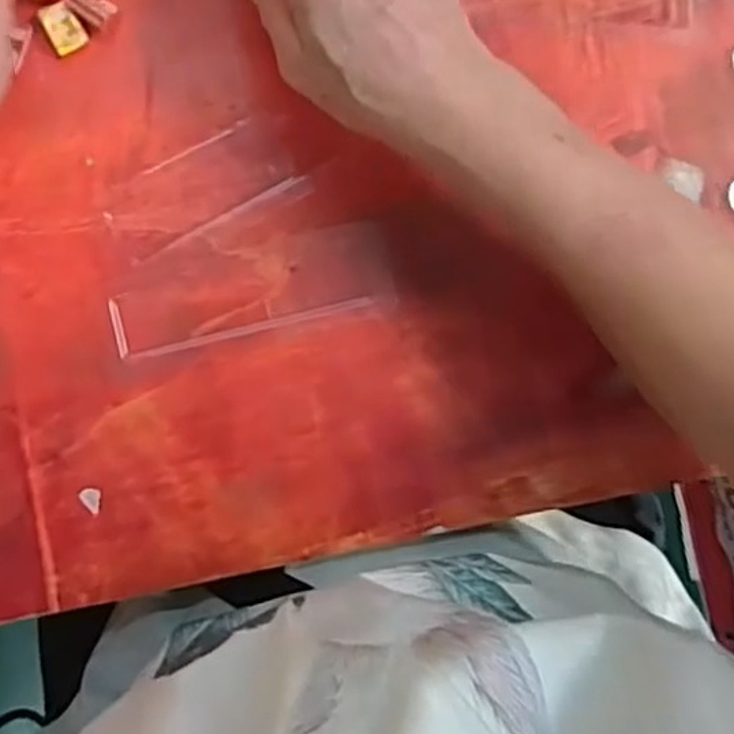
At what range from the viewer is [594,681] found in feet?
0.974

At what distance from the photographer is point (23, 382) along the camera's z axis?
355mm

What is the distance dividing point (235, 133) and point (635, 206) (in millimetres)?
177

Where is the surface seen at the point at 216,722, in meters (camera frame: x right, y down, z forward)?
(-0.052, 0.112, 0.274)

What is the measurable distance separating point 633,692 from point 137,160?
0.282 m

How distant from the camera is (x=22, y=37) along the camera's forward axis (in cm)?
34.5

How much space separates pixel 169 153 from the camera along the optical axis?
1.211 ft

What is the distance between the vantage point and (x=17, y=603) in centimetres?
36.2

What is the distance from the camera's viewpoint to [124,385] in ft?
1.203

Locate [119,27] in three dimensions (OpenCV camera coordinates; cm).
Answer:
(-12.1, -16.7, 35.7)

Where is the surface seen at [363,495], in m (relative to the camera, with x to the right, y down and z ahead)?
(-0.006, 0.057, 0.393)

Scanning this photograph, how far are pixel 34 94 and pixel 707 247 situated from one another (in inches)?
11.72

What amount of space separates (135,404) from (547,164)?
20.7 cm

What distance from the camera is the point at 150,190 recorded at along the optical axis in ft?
1.207

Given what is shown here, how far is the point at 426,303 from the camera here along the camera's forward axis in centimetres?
39.3

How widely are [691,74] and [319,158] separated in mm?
187

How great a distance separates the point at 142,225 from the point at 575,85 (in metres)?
0.224

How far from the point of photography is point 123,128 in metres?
0.364
